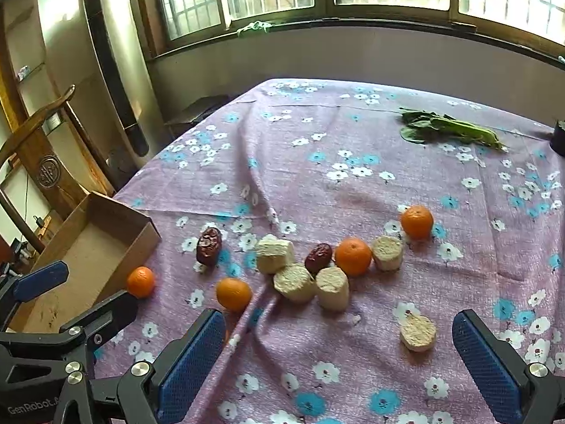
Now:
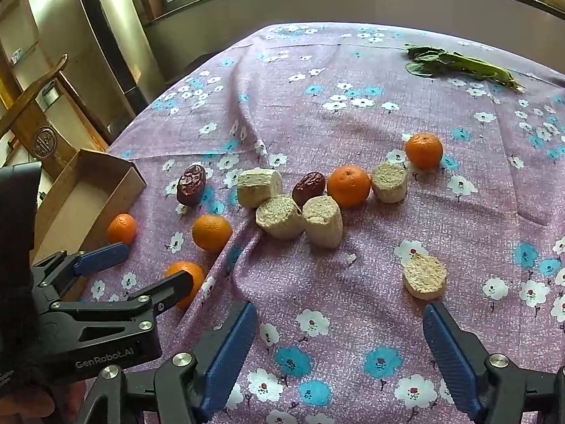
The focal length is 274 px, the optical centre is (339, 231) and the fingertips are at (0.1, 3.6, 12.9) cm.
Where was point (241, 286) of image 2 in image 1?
[263, 342]
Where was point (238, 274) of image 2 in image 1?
[260, 332]
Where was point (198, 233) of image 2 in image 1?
[222, 294]
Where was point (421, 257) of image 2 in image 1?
[415, 317]
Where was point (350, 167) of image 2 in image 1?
[354, 239]
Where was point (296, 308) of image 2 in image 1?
[312, 360]
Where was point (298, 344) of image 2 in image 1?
[315, 390]
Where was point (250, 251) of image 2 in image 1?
[270, 312]
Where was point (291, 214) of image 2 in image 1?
[305, 282]
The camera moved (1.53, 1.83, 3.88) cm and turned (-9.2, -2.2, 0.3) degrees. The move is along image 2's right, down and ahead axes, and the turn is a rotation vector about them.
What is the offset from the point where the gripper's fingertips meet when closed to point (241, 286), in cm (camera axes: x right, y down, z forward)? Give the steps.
In image 1: (263, 342)
Lens distortion: noticeable, but triangulation still works here
Corrected for the turn = (263, 342) rotated by (9.2, 2.2, -0.3) degrees = (278, 293)
Shift in x = 278 - 241 = 37 px
Pixels from centre = 278 - 339 = -61 px
Depth = (focal length * move right - pixels from centre * move ahead) / shift = (274 * 1.53 - (-61) * 3.88) / 37 = (419.22 - (-236.68)) / 37 = 655.9 / 37 = 17.7 cm
Right of the camera ~ -6.7 cm
Down from the camera ~ 3.8 cm
From the fingertips = (right, down, depth) - fingertips = (-6.7, 3.8, 17.7) - (0.1, 3.6, 12.9) = (-6.8, 0.2, 4.8) cm
Between the fingers? no
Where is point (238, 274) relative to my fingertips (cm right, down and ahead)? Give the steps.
In image 1: (260, 332)
Lens distortion: small
Corrected for the turn = (260, 332) rotated by (9.2, 2.2, -0.3) degrees = (275, 284)
Shift in x = 275 - 238 = 37 px
Pixels from centre = 275 - 339 = -64 px
Depth = (focal length * move right - pixels from centre * move ahead) / shift = (274 * 1.53 - (-64) * 3.88) / 37 = (419.22 - (-248.32)) / 37 = 667.54 / 37 = 18.0 cm
Right of the camera ~ -7.0 cm
Down from the camera ~ 3.0 cm
From the fingertips = (right, down, depth) - fingertips = (-7.0, 3.0, 18.0) - (0.1, 3.6, 12.9) = (-7.1, -0.6, 5.1) cm
Between the fingers? no
